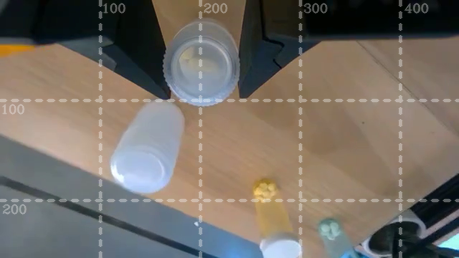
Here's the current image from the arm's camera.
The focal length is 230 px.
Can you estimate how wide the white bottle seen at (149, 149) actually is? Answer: approximately 35mm
